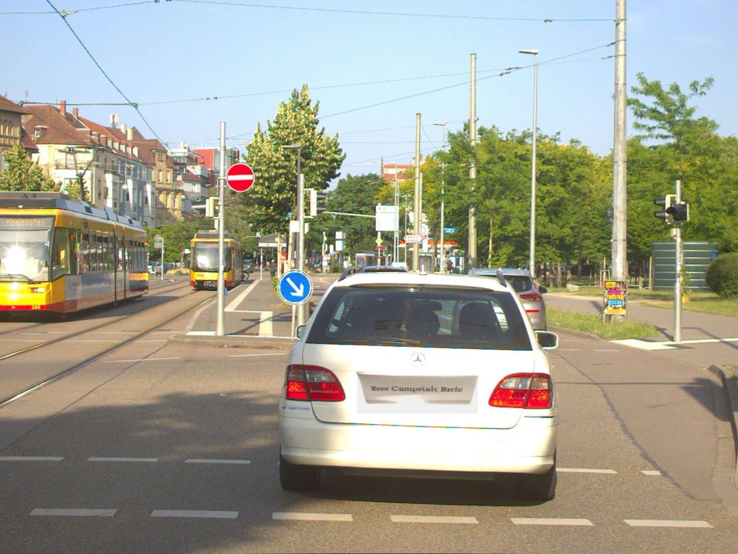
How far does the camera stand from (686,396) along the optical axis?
19.9 metres

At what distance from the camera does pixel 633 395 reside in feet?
66.2

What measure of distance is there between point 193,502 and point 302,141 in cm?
3722

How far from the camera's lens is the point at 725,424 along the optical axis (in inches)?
644

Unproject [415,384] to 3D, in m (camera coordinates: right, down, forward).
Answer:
(0.28, 0.66, 9.71)

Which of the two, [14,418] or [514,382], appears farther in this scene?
[14,418]

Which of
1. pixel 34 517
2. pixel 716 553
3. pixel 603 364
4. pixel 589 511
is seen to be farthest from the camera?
pixel 603 364

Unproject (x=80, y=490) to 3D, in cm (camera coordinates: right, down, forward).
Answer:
(-187, 137, 1026)

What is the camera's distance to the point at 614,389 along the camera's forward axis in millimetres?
21095

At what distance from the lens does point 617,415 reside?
17054 millimetres

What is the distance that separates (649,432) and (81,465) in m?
6.12

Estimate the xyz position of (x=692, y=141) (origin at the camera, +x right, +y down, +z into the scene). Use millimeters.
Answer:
(12371, -5130, 60375)

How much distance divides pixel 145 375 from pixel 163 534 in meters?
12.6

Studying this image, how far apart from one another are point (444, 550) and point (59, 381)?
12.5 m

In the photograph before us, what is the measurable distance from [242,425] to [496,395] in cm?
613

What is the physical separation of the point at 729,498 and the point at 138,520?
421cm

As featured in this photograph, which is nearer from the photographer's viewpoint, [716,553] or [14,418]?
[716,553]

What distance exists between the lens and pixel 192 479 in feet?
35.8

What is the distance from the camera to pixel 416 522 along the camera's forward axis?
9440 mm

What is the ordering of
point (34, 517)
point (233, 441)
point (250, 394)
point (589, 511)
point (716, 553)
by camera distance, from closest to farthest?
point (716, 553), point (34, 517), point (589, 511), point (233, 441), point (250, 394)

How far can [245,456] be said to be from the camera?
12.4 m

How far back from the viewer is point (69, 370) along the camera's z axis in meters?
22.0
